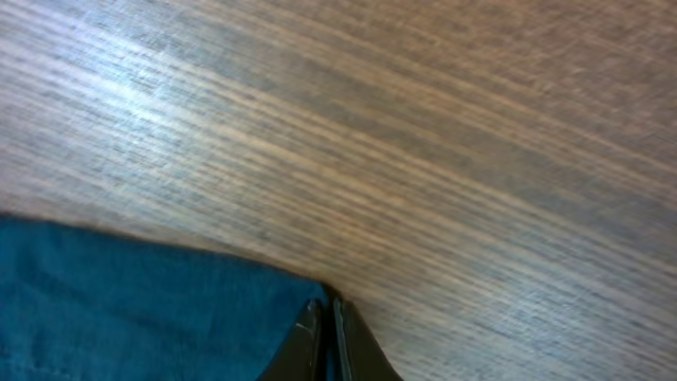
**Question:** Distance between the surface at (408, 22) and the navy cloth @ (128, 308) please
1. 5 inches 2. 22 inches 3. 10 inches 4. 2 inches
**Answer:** 1

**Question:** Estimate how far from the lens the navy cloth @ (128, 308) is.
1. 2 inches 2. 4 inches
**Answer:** 2

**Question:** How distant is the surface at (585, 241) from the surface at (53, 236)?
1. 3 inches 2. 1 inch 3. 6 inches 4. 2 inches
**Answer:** 3

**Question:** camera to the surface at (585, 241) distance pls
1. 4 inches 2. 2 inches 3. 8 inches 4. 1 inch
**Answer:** 1

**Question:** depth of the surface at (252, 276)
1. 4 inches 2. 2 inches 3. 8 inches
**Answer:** 1

